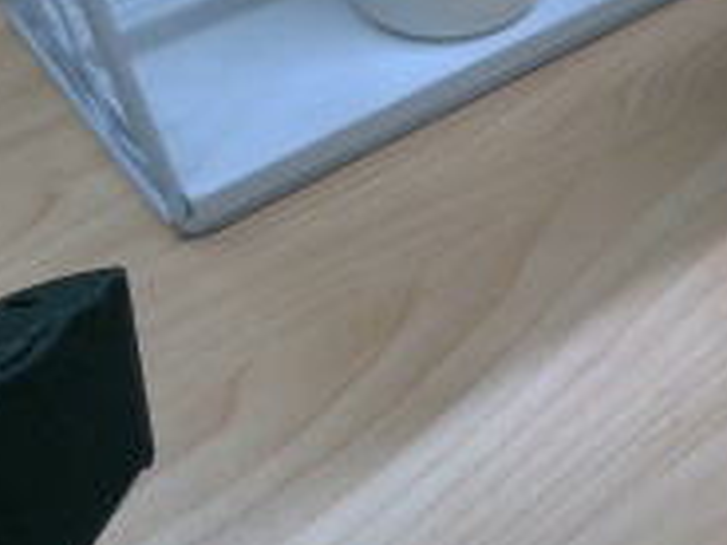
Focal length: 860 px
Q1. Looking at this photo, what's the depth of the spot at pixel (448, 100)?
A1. The z-distance from the camera to the spot at pixel (448, 100) is 26.6 centimetres.

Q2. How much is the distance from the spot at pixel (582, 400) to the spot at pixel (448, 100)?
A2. Taking depth into account, the spot at pixel (582, 400) and the spot at pixel (448, 100) are 11.2 centimetres apart.

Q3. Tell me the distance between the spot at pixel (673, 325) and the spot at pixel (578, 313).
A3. The straight-line distance between the spot at pixel (673, 325) and the spot at pixel (578, 313) is 2.4 centimetres.

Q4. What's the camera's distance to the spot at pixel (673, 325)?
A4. The z-distance from the camera to the spot at pixel (673, 325) is 20.6 centimetres.

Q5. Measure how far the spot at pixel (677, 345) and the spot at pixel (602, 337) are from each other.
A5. The vector from the spot at pixel (677, 345) to the spot at pixel (602, 337) has a length of 1.8 centimetres.

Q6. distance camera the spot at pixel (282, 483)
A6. The scene depth at the spot at pixel (282, 483) is 19.4 centimetres.

